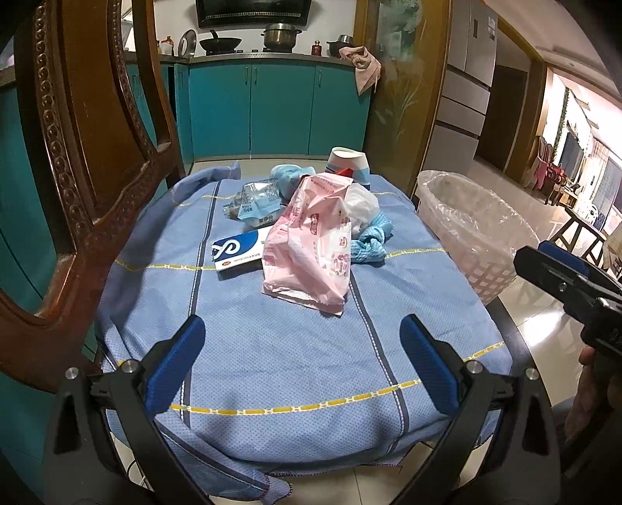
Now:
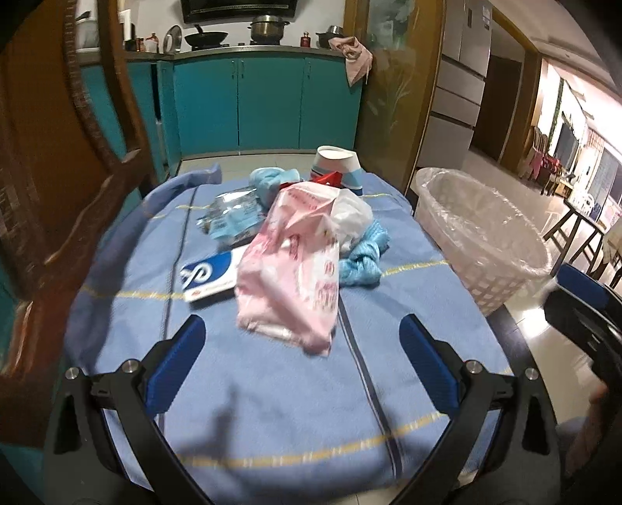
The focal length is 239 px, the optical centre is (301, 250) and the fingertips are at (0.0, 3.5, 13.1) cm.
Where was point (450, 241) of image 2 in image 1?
[447, 231]
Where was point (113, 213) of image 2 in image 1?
[149, 194]
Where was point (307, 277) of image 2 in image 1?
[324, 249]
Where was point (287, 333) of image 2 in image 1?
[306, 297]
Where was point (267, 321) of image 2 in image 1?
[289, 287]
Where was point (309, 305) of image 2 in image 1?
[326, 271]
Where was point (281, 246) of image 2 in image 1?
[303, 223]
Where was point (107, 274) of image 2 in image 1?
[138, 250]
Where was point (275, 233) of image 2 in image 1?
[299, 211]
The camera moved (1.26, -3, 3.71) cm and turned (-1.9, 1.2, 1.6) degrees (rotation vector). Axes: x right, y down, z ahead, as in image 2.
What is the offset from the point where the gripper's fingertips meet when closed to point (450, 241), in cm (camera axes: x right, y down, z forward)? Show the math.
Match in image 1: (447, 231)
Lens distortion: too large to triangulate
Depth by eye ~ 24.8 cm
Right of the camera ~ 18.0 cm
Down from the camera ~ -1.0 cm
Offset = (right, down, depth) - fingertips = (18.0, -1.0, 24.8) - (0.0, 3.5, 13.1) = (18.0, -4.5, 11.7) cm
Would closing now pinch that exact spot? no
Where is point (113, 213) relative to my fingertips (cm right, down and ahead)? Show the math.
Match in image 1: (149, 194)
Lens distortion: too large to triangulate
Depth by eye ~ 20.1 cm
Right of the camera ~ -20.7 cm
Down from the camera ~ -4.1 cm
Offset = (right, down, depth) - fingertips = (-20.7, -4.1, 20.1) - (0.0, 3.5, 13.1) = (-20.7, -7.6, 7.0) cm
Would closing now pinch that exact spot? no
